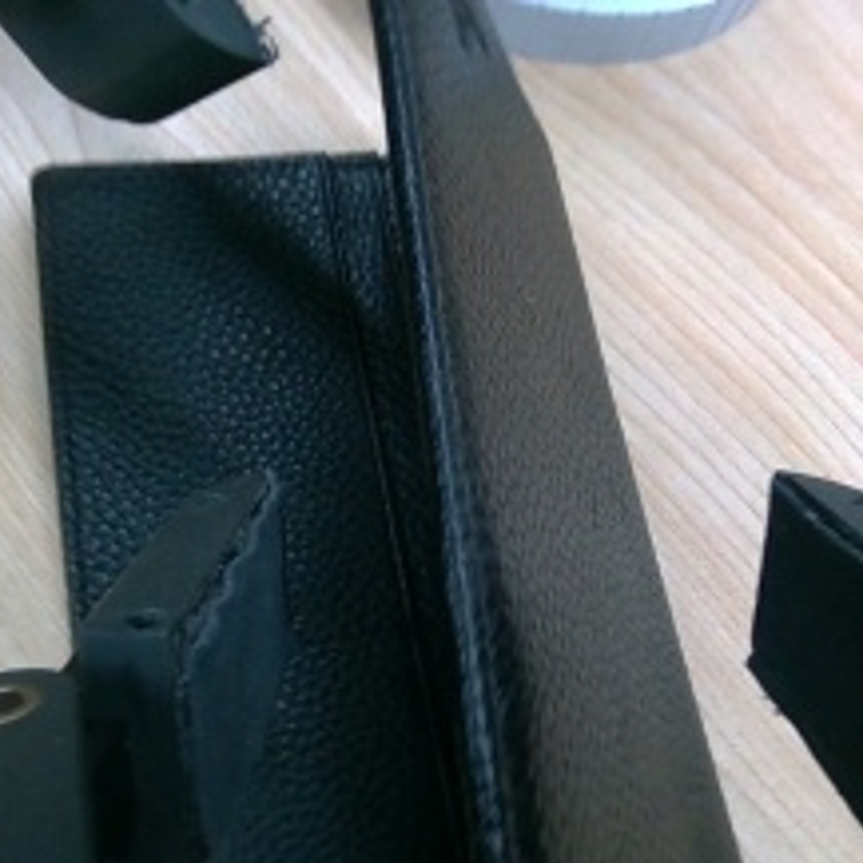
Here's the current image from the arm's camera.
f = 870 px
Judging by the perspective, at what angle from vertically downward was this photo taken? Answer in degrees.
about 25 degrees

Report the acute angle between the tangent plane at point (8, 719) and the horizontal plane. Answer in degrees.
about 53 degrees

